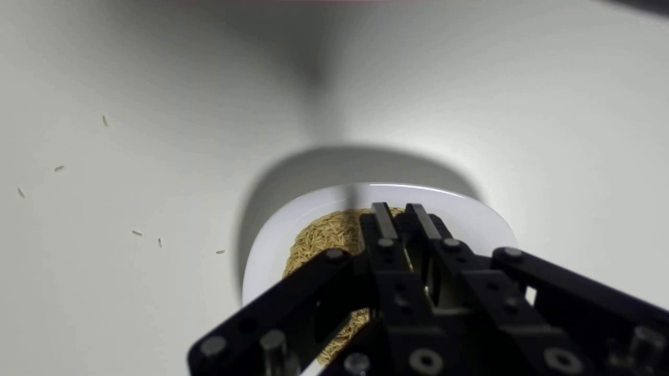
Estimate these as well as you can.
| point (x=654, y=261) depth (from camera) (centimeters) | 31.8 |
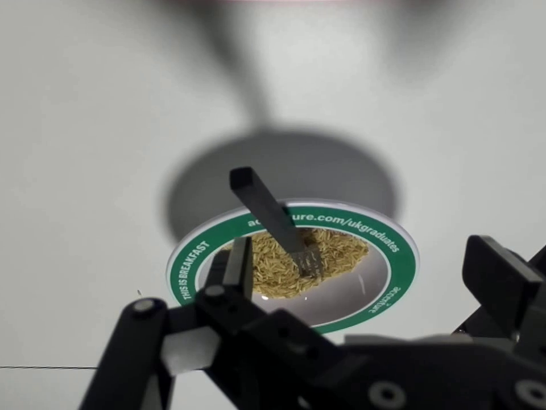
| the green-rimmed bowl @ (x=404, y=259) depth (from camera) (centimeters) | 24.2 |
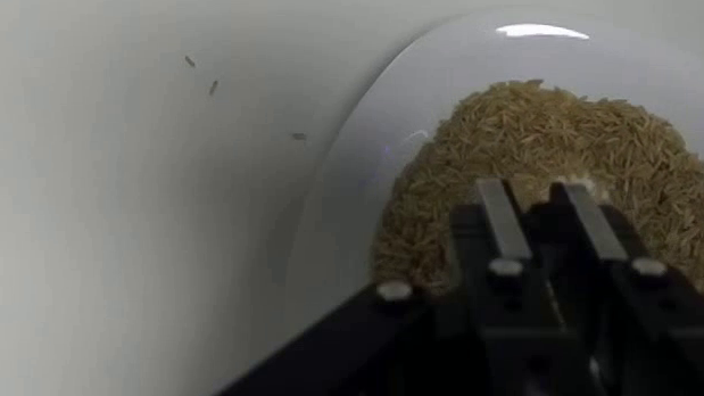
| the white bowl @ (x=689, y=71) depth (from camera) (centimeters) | 34.6 |
